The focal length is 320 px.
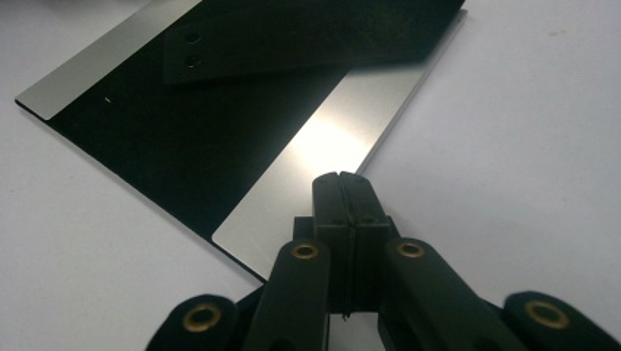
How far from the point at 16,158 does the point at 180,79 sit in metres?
0.08

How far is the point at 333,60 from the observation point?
138 mm

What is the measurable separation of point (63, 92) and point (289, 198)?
13.7cm

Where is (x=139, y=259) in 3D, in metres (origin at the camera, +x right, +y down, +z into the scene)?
(-0.060, 0.030, 0.112)

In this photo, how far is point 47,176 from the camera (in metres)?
0.13

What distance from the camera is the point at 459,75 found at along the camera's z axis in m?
0.14

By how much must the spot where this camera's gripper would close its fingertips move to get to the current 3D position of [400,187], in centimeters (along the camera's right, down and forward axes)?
(2.5, -0.2, 0.7)

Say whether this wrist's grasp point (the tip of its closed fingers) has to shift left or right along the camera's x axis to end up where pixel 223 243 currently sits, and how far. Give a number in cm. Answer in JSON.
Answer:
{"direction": "left", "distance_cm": 3.6}

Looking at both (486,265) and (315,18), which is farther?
(315,18)

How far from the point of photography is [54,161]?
5.36 inches

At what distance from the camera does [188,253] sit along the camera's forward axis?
111 mm

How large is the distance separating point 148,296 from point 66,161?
0.07 meters

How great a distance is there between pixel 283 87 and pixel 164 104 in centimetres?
5.0

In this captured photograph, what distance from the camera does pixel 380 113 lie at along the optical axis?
131 millimetres

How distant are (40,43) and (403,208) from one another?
0.21 metres

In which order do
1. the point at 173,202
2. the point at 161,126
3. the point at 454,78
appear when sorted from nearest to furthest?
the point at 173,202 < the point at 161,126 < the point at 454,78

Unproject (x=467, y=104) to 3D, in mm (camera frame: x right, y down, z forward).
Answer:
(68, -30, 137)

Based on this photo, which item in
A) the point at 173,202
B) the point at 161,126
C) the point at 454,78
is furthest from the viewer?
the point at 454,78

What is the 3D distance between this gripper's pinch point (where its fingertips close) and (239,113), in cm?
4.9

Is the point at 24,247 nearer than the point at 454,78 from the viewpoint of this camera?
Yes

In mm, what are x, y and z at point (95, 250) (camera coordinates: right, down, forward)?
(-78, 27, 115)

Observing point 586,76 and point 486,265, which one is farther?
point 586,76

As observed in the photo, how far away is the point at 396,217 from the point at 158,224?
8.7cm

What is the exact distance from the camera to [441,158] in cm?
12.4

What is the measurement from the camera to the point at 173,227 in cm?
11.1

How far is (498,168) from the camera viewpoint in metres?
0.12

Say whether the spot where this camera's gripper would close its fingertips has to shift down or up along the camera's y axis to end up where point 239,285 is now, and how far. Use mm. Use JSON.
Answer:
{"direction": "down", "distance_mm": 24}
